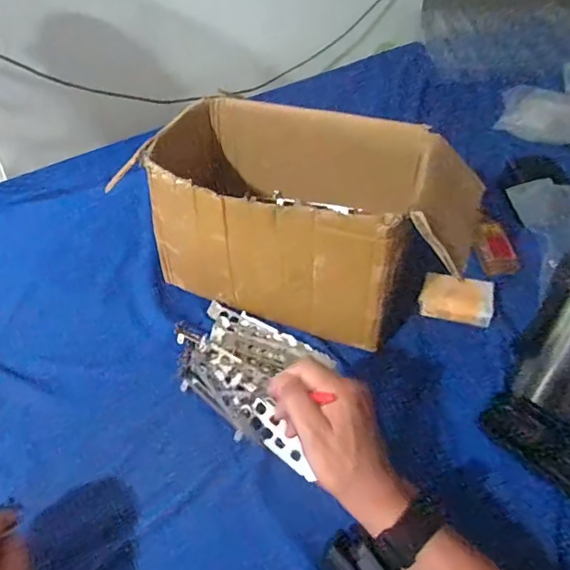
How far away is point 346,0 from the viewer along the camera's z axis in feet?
4.641

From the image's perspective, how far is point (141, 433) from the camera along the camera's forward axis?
21.12 inches

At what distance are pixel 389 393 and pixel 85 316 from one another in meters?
0.400

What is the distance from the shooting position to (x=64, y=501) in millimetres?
472

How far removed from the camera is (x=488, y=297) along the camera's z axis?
64.2 centimetres

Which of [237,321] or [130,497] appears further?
[237,321]

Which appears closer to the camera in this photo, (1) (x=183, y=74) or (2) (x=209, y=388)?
(2) (x=209, y=388)

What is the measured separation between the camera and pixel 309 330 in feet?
2.057

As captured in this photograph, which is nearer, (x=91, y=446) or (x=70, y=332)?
(x=91, y=446)

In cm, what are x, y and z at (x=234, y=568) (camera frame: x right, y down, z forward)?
(-5.0, 24.5, 45.8)

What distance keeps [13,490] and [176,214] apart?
1.095ft

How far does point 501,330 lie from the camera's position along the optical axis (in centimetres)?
62.1

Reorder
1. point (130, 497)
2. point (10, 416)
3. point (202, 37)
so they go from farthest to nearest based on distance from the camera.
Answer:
point (202, 37) > point (10, 416) > point (130, 497)

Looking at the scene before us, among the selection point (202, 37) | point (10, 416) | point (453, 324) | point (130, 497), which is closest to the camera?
point (130, 497)

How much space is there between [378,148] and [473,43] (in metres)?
0.754

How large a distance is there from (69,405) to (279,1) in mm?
1313

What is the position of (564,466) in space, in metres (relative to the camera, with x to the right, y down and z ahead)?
(0.243, 0.162, 0.521)

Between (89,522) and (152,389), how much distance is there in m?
0.153

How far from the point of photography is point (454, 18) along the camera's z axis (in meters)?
1.350

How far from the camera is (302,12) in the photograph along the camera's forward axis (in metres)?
1.467

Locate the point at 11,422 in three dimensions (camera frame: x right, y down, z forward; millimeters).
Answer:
(-313, 156, 548)

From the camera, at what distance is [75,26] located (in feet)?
3.401

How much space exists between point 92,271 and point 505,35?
0.986 m
